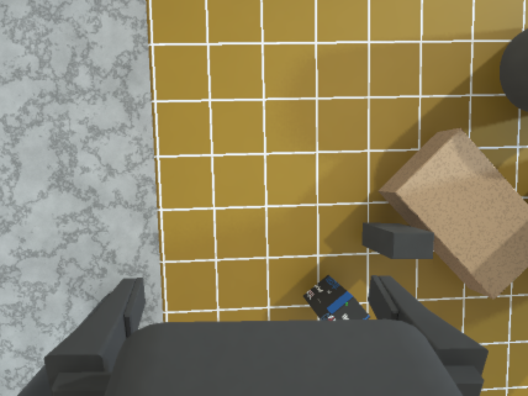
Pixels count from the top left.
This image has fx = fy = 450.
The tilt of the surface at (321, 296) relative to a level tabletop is 90°.
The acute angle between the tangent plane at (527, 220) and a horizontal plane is 0°.
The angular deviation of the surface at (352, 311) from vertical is 90°.
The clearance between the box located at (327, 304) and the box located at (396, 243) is 3.8 centimetres.
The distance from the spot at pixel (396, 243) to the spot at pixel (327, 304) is 6.6 centimetres.
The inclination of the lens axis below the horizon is 83°.
